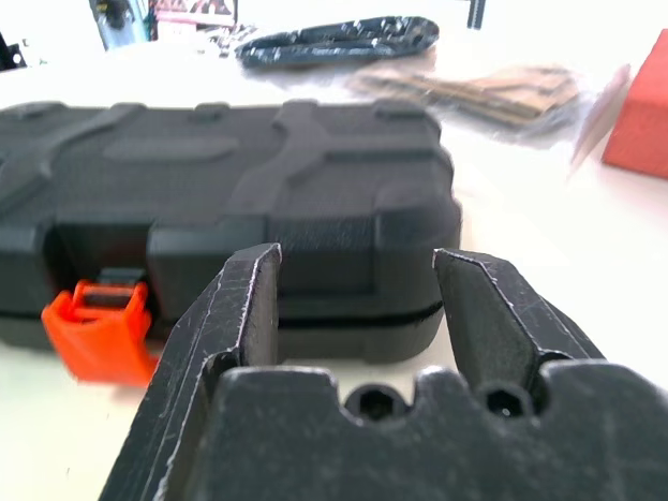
<question>How far is the spot at pixel 256,263 from where the picture was taken?</question>
<answer>8.4 centimetres</answer>
<question>If I'm looking through this camera, how far away is the spot at pixel 234,227?</question>
<answer>13.4 centimetres</answer>
<question>Where along the depth axis is the spot at pixel 54,284, counting from the camera?</question>
<answer>14.3 centimetres</answer>
<question>What depth would a depth sensor at the camera report for the spot at pixel 349,299?</question>
<answer>14.2 centimetres</answer>
<question>Relative to the camera, is the spot at pixel 197,192 farther off than the spot at pixel 406,253?</question>
<answer>yes</answer>
<question>quick q: the spot at pixel 292,377 under 3 centimetres from the cam?</question>
<answer>no</answer>
